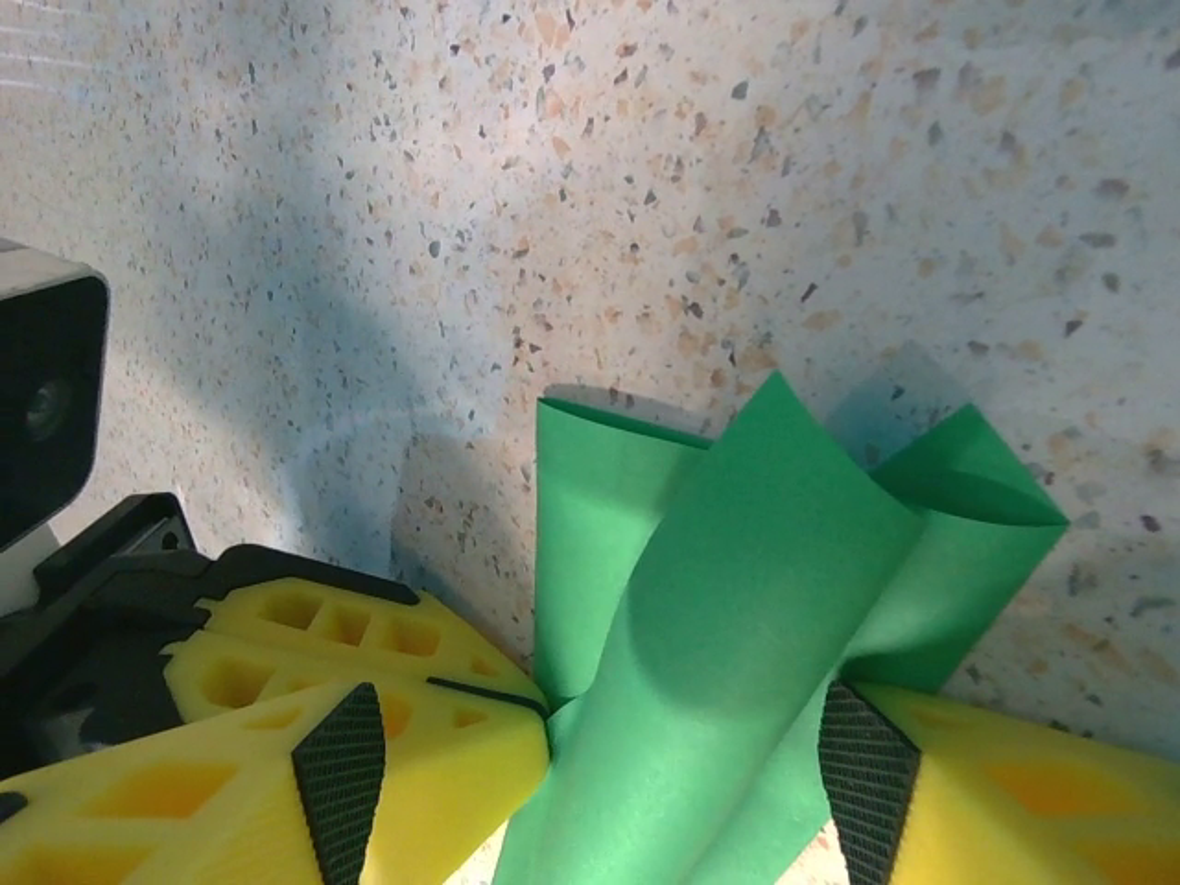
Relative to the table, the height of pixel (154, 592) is 5.0 centimetres.
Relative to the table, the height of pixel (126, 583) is 5.3 centimetres.
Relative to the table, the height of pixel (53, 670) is 6.7 centimetres.
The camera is 8.2 centimetres above the table.
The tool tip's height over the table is 2.2 centimetres.
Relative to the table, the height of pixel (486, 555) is 0.0 centimetres.
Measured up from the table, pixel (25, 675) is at 7.1 centimetres.
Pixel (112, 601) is 5.6 centimetres above the table.
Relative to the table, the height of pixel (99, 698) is 6.4 centimetres.
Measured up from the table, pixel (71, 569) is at 5.7 centimetres.
